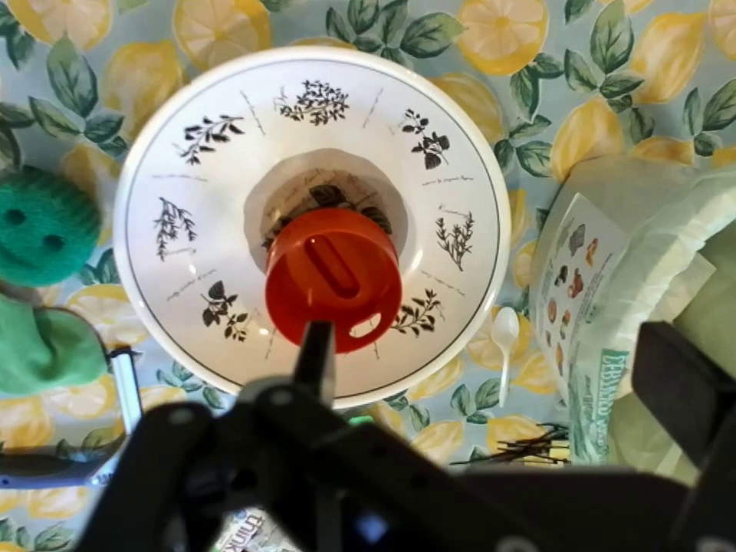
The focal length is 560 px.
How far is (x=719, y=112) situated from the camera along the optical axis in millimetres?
519

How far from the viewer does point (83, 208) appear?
491 mm

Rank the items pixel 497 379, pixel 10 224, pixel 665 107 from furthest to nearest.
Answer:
pixel 497 379 → pixel 665 107 → pixel 10 224

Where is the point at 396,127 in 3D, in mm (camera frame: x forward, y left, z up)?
(481, -25, 127)

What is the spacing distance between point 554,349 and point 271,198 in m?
0.286

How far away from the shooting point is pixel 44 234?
0.484 meters

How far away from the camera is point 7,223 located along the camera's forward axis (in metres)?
0.476

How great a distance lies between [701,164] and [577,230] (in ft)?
0.584

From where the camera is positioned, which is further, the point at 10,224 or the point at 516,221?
the point at 516,221

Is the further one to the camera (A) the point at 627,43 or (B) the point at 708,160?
(B) the point at 708,160

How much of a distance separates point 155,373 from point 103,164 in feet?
0.736

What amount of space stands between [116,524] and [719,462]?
0.304ft

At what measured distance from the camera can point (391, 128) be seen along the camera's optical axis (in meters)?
0.482

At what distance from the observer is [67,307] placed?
556 millimetres

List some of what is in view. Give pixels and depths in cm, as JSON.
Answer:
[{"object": "white plate", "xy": [220, 200], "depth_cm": 50.6}, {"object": "orange bowl", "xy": [333, 279], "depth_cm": 54.1}, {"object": "white spoon", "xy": [505, 338], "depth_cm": 60.6}]

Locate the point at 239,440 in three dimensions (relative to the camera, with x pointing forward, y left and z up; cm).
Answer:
(11.2, 2.5, -3.2)

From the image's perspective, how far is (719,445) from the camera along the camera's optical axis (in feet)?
0.300

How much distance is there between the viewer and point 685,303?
1.632 feet
